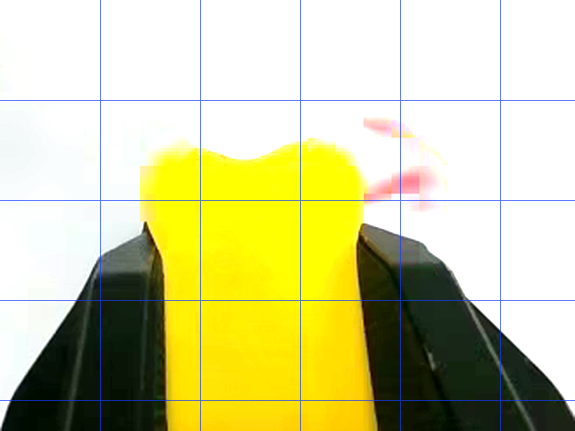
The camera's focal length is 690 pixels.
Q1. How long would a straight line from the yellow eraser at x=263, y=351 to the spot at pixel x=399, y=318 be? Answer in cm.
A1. 1.6 cm

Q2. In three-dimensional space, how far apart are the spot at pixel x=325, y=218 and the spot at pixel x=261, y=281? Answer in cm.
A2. 1.2 cm

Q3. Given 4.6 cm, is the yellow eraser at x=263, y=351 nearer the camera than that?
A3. no

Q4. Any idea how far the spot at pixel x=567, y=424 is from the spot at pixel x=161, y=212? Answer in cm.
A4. 5.0 cm

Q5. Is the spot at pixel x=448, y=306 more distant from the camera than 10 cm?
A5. no

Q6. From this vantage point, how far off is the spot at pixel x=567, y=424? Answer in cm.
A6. 6.6 cm

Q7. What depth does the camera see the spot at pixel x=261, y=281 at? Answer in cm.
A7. 8.4 cm

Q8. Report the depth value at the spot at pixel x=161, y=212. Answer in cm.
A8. 8.7 cm

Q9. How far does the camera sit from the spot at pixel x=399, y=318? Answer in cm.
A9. 7.4 cm

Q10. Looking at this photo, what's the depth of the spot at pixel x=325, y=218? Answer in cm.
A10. 8.9 cm

